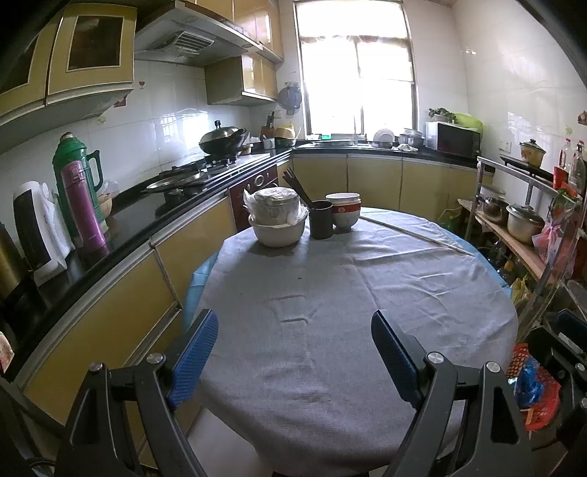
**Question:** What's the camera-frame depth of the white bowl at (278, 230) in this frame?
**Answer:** roughly 62.2 centimetres

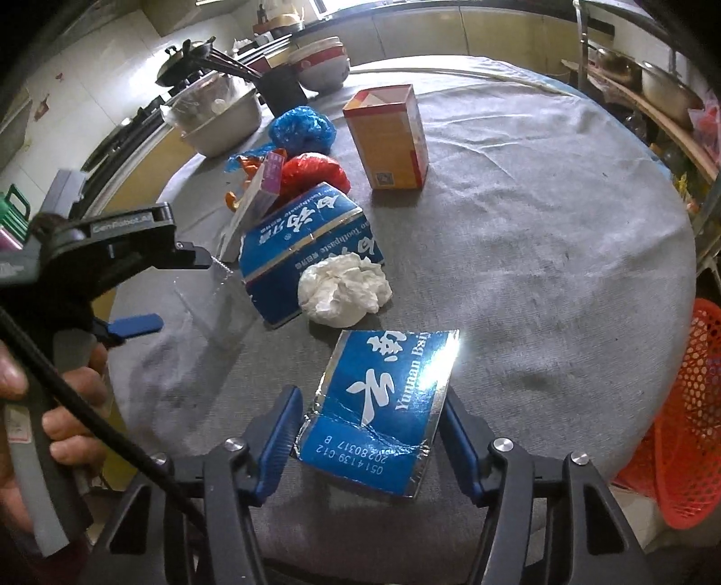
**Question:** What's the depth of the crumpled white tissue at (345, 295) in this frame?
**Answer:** roughly 14.5 centimetres

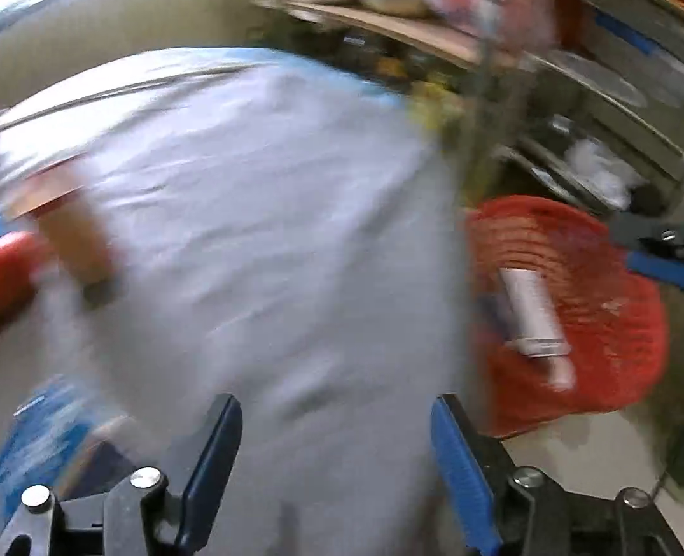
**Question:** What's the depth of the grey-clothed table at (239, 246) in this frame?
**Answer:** roughly 26.6 centimetres

